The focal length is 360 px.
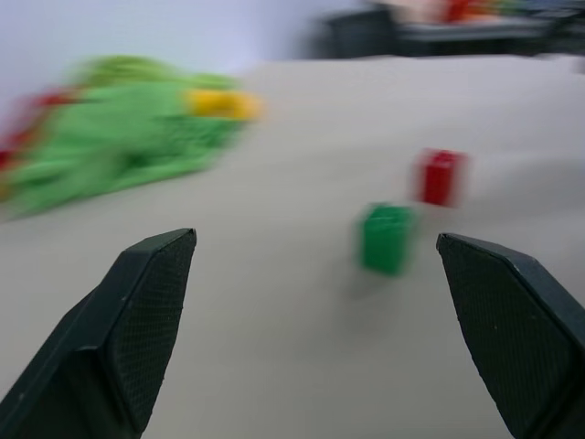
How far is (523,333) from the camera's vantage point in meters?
0.067

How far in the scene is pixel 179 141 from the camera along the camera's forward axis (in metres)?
0.452

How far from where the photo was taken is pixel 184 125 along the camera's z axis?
1.503 ft

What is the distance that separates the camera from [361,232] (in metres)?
0.250

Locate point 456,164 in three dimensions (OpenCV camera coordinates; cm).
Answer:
(14.0, -4.8, 30.7)

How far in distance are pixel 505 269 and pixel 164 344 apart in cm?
7.3

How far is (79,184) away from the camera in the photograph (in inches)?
15.81

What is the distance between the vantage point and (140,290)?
0.066m

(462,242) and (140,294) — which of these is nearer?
(140,294)

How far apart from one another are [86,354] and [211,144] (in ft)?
1.479

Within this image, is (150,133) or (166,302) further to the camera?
(150,133)

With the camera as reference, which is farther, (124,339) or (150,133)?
(150,133)

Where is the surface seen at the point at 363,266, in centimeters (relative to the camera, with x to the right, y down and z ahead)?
(5.2, 3.4, 26.5)

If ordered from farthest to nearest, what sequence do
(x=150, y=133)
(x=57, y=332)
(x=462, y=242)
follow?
(x=150, y=133) → (x=462, y=242) → (x=57, y=332)

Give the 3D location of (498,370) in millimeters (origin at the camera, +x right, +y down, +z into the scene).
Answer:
(42, 31, 73)

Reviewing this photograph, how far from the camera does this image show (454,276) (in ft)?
0.309

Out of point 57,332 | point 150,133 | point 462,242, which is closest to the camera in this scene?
point 57,332

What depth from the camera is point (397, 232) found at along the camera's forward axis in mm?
234

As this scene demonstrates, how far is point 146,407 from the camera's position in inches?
2.72

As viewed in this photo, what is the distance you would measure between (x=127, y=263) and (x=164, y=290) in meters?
0.011

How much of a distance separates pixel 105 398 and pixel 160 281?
0.077 ft

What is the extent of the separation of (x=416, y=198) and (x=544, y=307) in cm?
28.6

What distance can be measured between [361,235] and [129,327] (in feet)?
0.668
